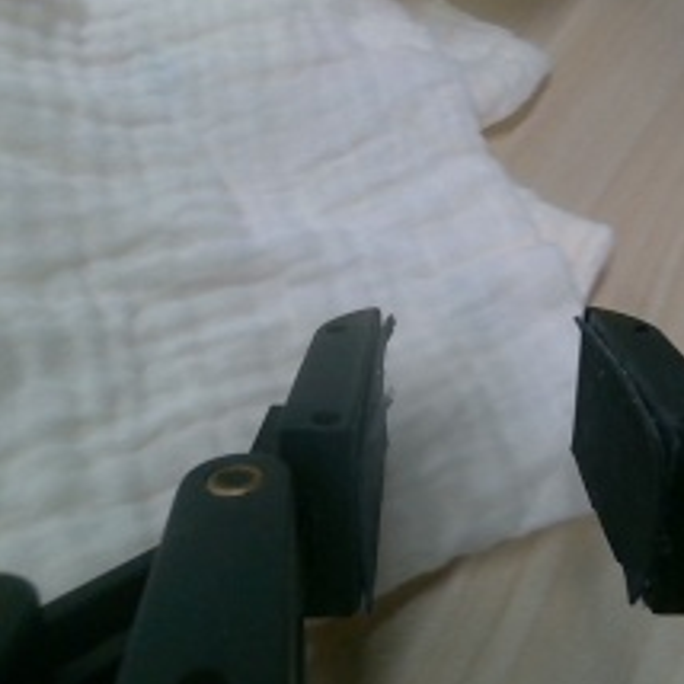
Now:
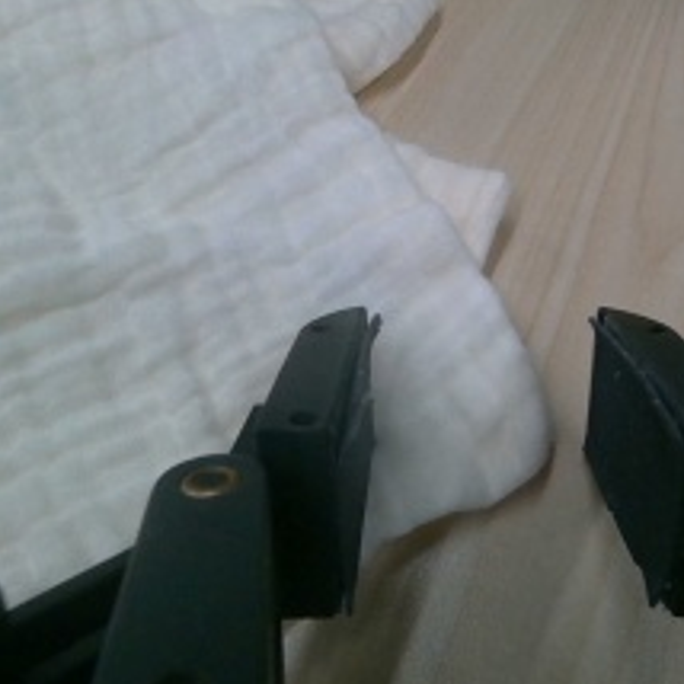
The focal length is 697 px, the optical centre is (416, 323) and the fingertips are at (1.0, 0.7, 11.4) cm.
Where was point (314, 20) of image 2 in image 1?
[456, 67]
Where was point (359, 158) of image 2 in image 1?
[488, 194]
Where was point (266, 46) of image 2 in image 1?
[418, 83]
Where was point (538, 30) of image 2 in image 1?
[634, 104]
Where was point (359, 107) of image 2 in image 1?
[488, 148]
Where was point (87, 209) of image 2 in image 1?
[251, 200]
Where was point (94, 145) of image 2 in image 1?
[261, 145]
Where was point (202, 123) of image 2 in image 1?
[357, 141]
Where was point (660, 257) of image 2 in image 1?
out of view
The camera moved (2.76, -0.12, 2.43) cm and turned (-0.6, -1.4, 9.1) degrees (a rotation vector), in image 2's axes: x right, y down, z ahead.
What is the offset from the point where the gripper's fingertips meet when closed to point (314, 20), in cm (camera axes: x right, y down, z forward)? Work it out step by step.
Match in image 1: (456, 67)
Lens distortion: small
Without the rotation = (456, 67) rotated by (0.6, 1.4, -9.1) degrees = (431, 54)
Parallax in x = 431 − 314 = 117 px
Pixels from centre = 431 − 416 = 15 px
Depth = (focal length × move right − pixels from centre × move ahead) / parallax = (697 × 2.76 − 15 × 2.43) / 117 = (1923.72 − 36.45) / 117 = 1887.27 / 117 = 16.1 cm
Right of the camera = (x − centre x) × depth / focal length = (314 − 416) × 16.1 / 697 = -2.4 cm
Down from the camera = (y − centre y) × depth / focal length = (20 − 323) × 16.1 / 697 = -7.0 cm
From the fingertips = (right, down, depth) − fingertips = (-2.4, -7.0, 16.1) − (1.0, 0.7, 11.4) = (-3.4, -7.7, 4.7) cm
Between the fingers? no
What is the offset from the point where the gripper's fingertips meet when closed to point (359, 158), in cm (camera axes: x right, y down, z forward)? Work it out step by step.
Match in image 1: (488, 194)
Lens distortion: small
Without the rotation = (488, 194) rotated by (0.6, 1.4, -9.1) degrees = (483, 175)
Parallax in x = 483 − 359 = 124 px
Pixels from centre = 483 − 416 = 67 px
Depth = (focal length × move right − pixels from centre × move ahead) / parallax = (697 × 2.76 − 67 × 2.43) / 124 = (1923.72 − 162.81) / 124 = 1760.91 / 124 = 14.2 cm
Right of the camera = (x − centre x) × depth / focal length = (359 − 416) × 14.2 / 697 = -1.2 cm
Down from the camera = (y − centre y) × depth / focal length = (158 − 323) × 14.2 / 697 = -3.4 cm
From the fingertips = (right, down, depth) − fingertips = (-1.2, -3.4, 14.2) − (1.0, 0.7, 11.4) = (-2.2, -4.1, 2.8) cm
Between the fingers? no
